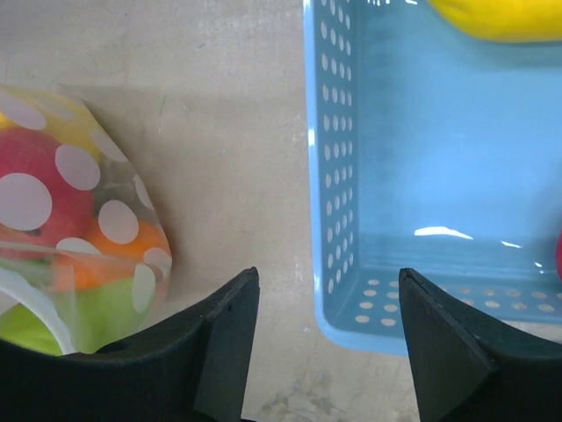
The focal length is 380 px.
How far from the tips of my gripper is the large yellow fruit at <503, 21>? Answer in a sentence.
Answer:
The gap between the jaw tips and the large yellow fruit at <503, 21> is about 15.6 cm.
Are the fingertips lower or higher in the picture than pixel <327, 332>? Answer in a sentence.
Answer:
The fingertips are higher in the picture.
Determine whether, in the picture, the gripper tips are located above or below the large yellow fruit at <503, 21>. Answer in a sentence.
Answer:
The gripper tips appear below the large yellow fruit at <503, 21> in the picture.
